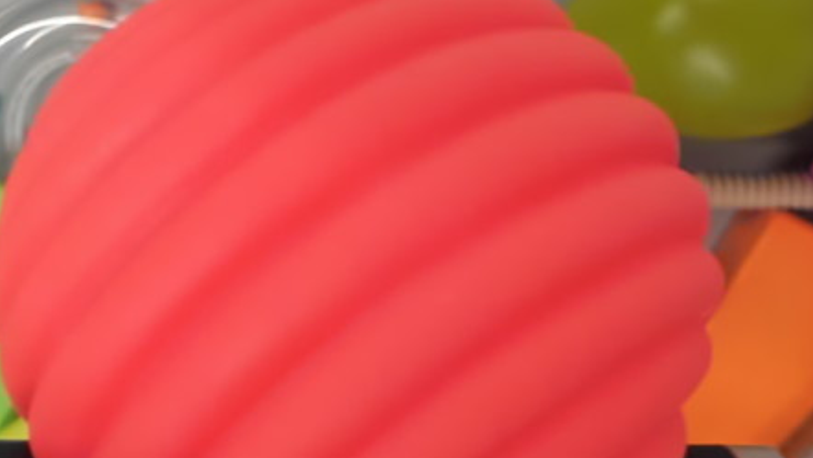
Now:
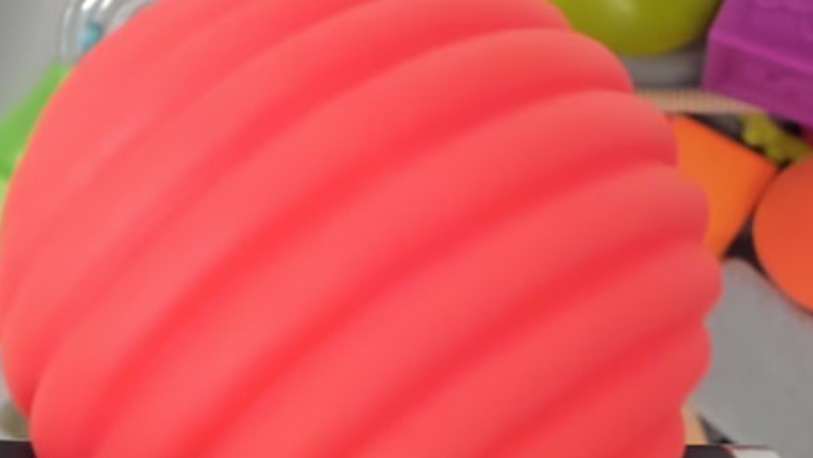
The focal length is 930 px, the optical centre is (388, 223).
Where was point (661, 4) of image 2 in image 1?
[775, 74]
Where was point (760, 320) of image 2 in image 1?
out of view
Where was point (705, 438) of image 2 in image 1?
out of view
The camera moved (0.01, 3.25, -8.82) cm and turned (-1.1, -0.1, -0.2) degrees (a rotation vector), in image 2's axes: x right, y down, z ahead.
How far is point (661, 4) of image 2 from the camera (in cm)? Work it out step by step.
In image 1: (775, 74)
Lens distortion: small
Without the rotation = (775, 74) rotated by (1.1, 0.1, 0.2) degrees = (779, 57)
Disparity in x = 779 - 661 = 118 px
Pixels from centre = 779 - 388 = 391 px
Depth = (focal length × move right - pixels from centre × move ahead) / disparity = (930 × 0.01 - 391 × (-8.82)) / 118 = (9.3 - (-3448.62)) / 118 = 3457.92 / 118 = 29.3 cm
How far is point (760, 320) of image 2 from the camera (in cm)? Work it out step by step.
In image 1: out of view, so can't triangulate
Depth by eye ≈ 33.0 cm
